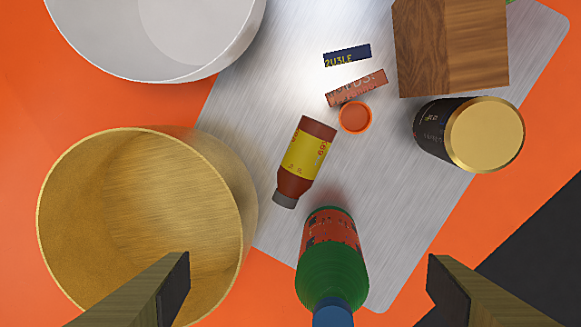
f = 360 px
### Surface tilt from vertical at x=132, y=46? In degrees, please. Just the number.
21

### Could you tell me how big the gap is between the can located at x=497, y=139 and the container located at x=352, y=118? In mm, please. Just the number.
50

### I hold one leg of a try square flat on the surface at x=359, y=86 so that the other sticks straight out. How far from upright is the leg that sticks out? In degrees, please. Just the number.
0

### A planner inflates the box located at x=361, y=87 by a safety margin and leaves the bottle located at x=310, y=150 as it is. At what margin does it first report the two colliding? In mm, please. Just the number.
21

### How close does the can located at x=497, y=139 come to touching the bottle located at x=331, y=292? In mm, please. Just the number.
116

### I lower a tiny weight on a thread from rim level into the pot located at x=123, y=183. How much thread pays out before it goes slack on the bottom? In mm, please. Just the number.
102

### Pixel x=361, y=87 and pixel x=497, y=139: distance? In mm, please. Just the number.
122

